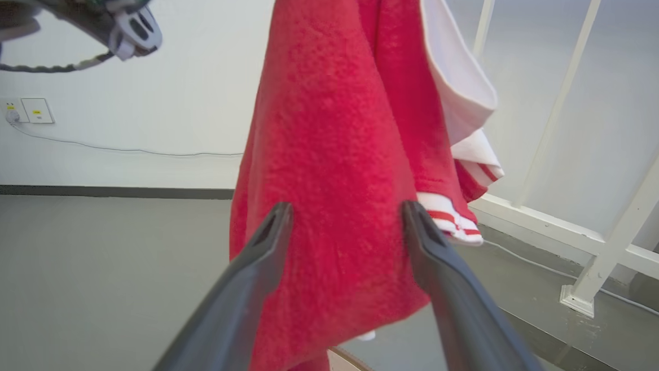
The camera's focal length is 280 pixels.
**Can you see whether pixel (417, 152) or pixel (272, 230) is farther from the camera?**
Pixel (417, 152).

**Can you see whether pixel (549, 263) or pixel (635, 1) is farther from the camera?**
Pixel (549, 263).

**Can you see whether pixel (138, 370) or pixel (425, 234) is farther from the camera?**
Pixel (138, 370).

